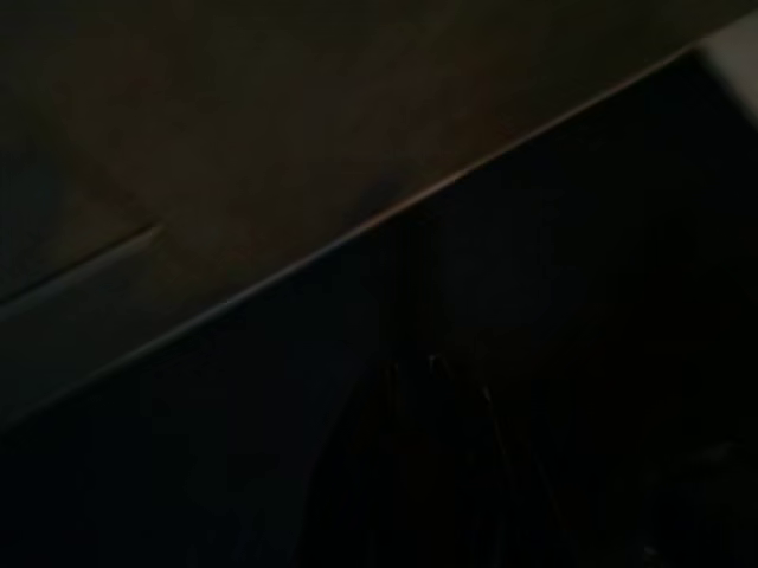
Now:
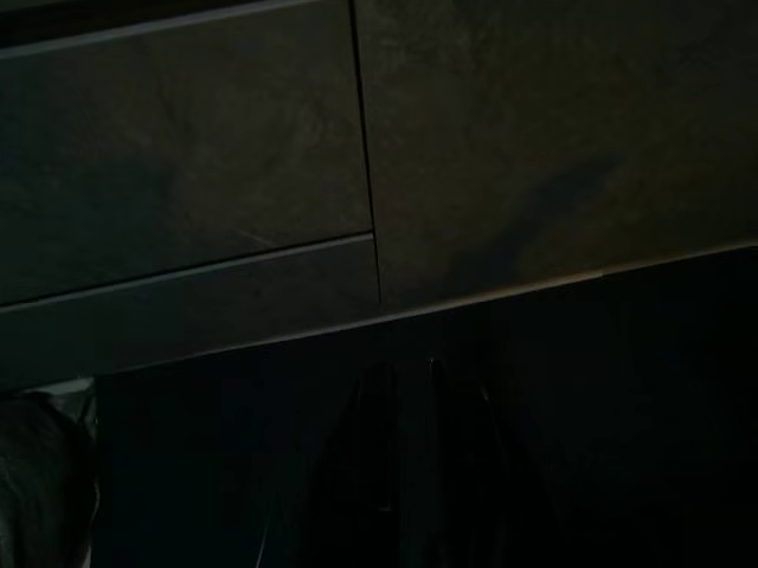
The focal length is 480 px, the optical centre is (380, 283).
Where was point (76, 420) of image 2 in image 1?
out of view
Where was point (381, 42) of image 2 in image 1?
out of view
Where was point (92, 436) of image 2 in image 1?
out of view
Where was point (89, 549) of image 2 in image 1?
out of view
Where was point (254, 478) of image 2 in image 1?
[165, 494]
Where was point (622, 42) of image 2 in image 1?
out of view
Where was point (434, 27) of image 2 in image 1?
out of view
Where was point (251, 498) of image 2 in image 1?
[169, 514]
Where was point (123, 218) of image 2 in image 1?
out of view
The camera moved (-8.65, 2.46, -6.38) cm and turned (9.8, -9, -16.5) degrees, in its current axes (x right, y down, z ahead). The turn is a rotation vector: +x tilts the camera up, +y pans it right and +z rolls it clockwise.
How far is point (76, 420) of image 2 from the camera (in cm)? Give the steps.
Match in image 1: out of view, so can't triangulate
Depth ≈ 70.1 cm
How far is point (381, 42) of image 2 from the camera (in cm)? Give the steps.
Match in image 1: out of view, so can't triangulate
Depth ≈ 26.5 cm
